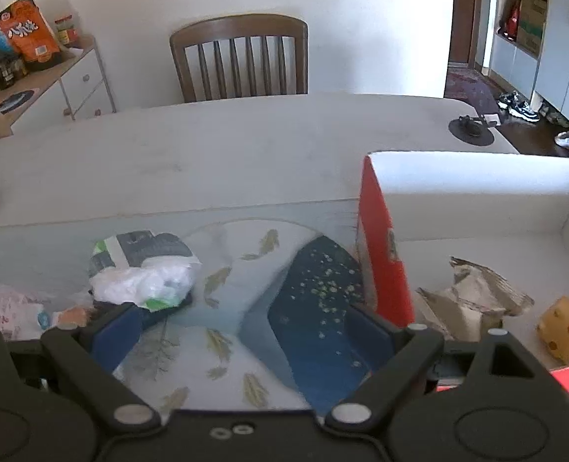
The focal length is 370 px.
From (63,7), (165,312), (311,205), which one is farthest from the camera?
(63,7)

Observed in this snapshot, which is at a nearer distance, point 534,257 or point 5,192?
point 534,257

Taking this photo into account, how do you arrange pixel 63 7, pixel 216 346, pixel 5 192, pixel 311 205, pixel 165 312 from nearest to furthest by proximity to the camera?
pixel 216 346 < pixel 165 312 < pixel 311 205 < pixel 5 192 < pixel 63 7

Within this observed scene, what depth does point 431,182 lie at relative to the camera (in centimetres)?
33.2

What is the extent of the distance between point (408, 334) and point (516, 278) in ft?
1.066

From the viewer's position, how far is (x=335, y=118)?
583 millimetres

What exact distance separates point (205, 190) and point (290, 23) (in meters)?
0.857

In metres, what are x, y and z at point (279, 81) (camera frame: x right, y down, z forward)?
(-0.011, -0.523, 1.223)

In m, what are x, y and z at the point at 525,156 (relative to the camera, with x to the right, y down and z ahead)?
(0.244, -0.071, 0.308)

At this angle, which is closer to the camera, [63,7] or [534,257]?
[534,257]

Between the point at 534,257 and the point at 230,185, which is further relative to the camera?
the point at 230,185

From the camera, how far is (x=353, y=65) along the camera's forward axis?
1.241 meters

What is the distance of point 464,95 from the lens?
2335 millimetres

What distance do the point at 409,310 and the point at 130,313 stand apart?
0.508ft

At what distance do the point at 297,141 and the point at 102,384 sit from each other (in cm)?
50.4

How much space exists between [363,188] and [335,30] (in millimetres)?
1051

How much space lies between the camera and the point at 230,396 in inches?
10.86

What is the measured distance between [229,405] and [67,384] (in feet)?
0.763

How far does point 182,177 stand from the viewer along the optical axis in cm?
48.6

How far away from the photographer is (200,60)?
1.152 m

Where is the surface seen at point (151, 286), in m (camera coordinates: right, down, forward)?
(-0.105, 0.045, 0.278)

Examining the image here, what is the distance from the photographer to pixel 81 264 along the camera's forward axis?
0.379 meters

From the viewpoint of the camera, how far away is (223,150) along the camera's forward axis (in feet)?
1.725
